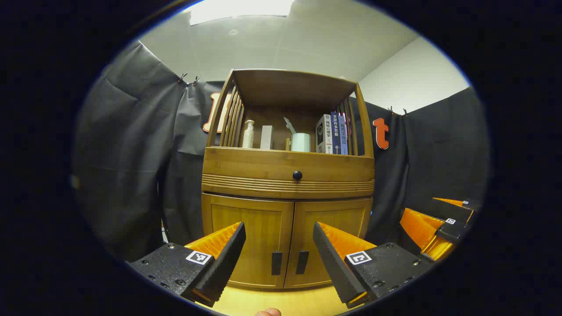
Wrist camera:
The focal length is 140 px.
the surface at (263, 209)/the surface at (174, 99) farther from lens: the surface at (174, 99)
estimated depth of the surface at (173, 115): 63.7 cm
the surface at (165, 115) depth (from camera): 57.4 cm
depth to the surface at (336, 95): 60.9 cm
the surface at (315, 102) distance from viewpoint: 70.1 cm
depth at the surface at (266, 216): 36.1 cm
true distance the surface at (336, 95) to the surface at (263, 209): 67.2 cm
